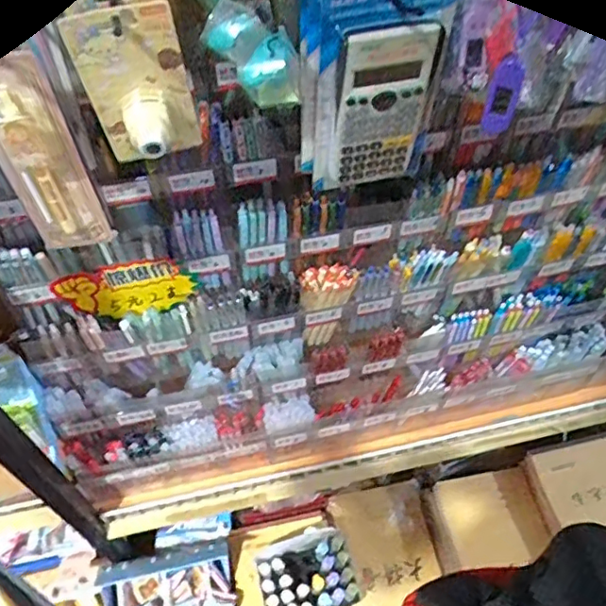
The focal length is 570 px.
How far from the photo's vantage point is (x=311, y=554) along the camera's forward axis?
1.021 meters

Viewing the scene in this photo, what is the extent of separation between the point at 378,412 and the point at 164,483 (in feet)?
1.164

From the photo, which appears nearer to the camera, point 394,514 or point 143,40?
point 143,40

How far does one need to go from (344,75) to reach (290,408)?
532 mm

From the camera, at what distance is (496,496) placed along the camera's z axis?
1.057 meters

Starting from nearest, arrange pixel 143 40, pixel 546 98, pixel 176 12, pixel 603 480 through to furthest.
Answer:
pixel 143 40
pixel 176 12
pixel 546 98
pixel 603 480

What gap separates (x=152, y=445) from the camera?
0.811 m

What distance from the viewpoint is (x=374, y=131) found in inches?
18.70

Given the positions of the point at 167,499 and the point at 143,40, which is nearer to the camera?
the point at 143,40

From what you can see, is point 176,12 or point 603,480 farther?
point 603,480

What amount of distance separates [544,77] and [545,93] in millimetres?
63

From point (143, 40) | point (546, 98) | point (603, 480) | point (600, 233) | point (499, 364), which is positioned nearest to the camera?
point (143, 40)

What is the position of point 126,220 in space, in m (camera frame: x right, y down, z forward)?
(-0.206, -0.097, 0.669)

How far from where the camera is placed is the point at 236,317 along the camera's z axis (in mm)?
744

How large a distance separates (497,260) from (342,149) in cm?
39.2

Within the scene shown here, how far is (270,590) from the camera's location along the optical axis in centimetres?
95.6

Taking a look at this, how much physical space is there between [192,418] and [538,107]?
2.108 ft

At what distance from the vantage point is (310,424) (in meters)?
0.855

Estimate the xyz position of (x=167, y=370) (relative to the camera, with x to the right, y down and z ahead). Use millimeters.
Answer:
(-192, 96, 812)

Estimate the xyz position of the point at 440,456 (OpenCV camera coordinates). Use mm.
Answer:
(235, 263, 982)

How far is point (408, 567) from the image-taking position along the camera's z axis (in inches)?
41.22

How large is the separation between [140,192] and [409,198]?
1.044ft

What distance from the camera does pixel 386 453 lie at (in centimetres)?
94.2
